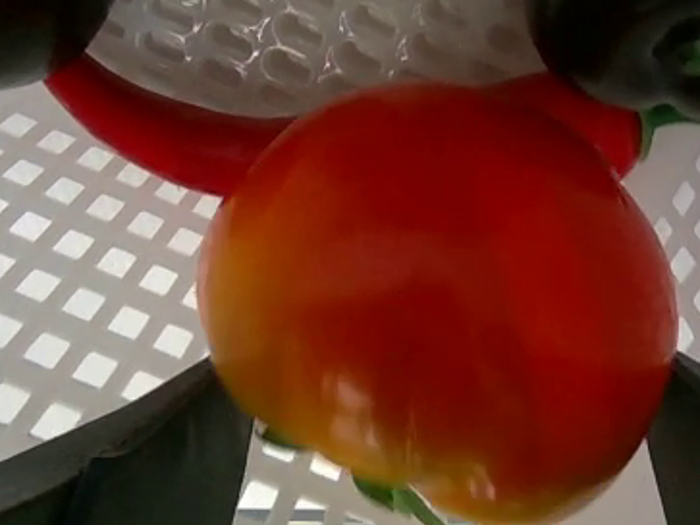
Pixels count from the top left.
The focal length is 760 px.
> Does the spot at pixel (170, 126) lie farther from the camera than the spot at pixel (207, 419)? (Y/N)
Y
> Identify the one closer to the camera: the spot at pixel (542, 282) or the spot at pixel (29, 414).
The spot at pixel (542, 282) is in front.
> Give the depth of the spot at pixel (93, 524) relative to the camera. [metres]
About 0.087 meters from the camera.
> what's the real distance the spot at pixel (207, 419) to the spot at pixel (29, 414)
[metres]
Looks like 0.049 meters.
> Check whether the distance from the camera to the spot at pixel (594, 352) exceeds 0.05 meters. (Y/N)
Y
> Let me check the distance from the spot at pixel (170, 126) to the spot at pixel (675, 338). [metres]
It comes to 0.124 meters.
